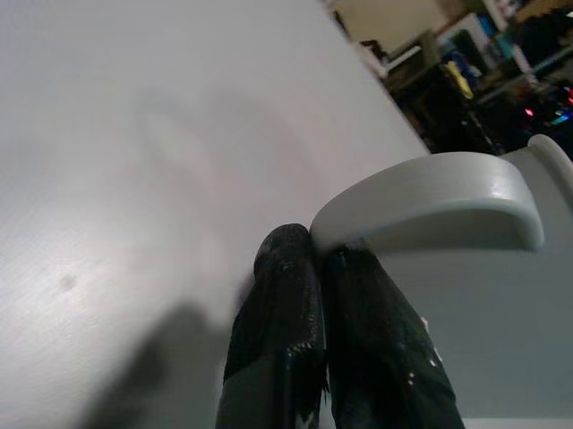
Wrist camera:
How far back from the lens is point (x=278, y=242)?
0.08 m.
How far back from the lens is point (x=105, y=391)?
0.10 m.
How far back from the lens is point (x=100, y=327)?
0.10 m.
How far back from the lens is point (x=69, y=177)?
0.12 m.
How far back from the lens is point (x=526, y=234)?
0.08 m.
